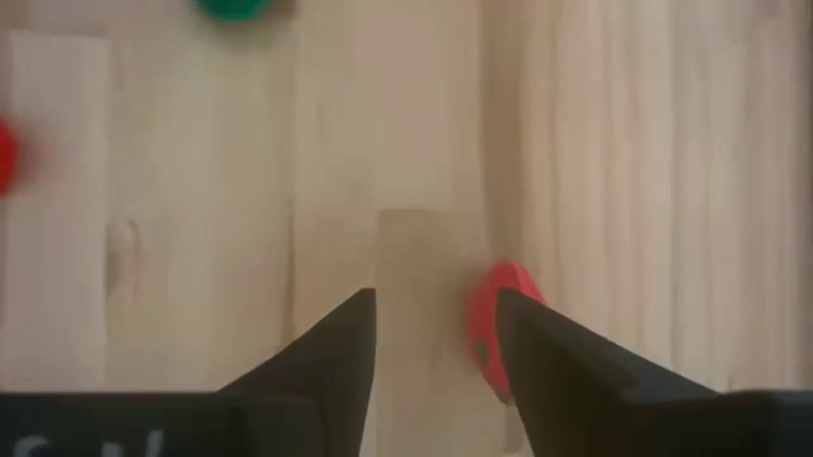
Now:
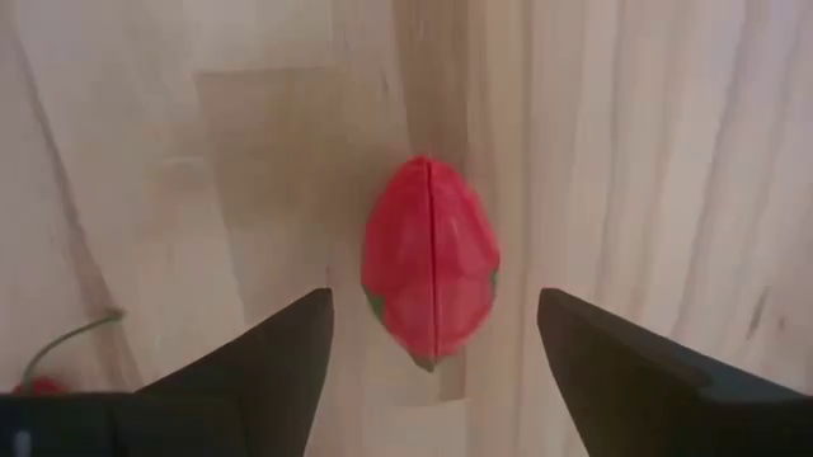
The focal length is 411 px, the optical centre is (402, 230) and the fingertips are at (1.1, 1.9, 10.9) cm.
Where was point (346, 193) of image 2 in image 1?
[454, 287]
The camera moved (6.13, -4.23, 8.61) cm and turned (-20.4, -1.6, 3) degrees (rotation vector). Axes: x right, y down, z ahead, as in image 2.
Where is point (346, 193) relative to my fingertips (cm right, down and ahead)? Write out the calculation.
In image 1: (454, 287)
Lens distortion: small
Without the rotation = (454, 287) rotated by (20.4, 1.6, -3) degrees = (466, 136)
Shift in x = 466 − 346 = 120 px
Pixels from centre = 466 − 402 = 64 px
Depth = (focal length × move right − pixels from centre × move ahead) / shift = (411 × 6.13 − 64 × 8.61) / 120 = (2519.43 − 551.04) / 120 = 1968.39 / 120 = 16.4 cm
Right of the camera = (x − centre x) × depth / focal length = (346 − 402) × 16.4 / 411 = -2.2 cm
Down from the camera = (y − centre y) × depth / focal length = (193 − 230) × 16.4 / 411 = -1.5 cm
From the fingertips = (right, down, depth) − fingertips = (-2.2, -1.5, 16.4) − (1.1, 1.9, 10.9) = (-3.3, -3.4, 5.5) cm
Between the fingers? no
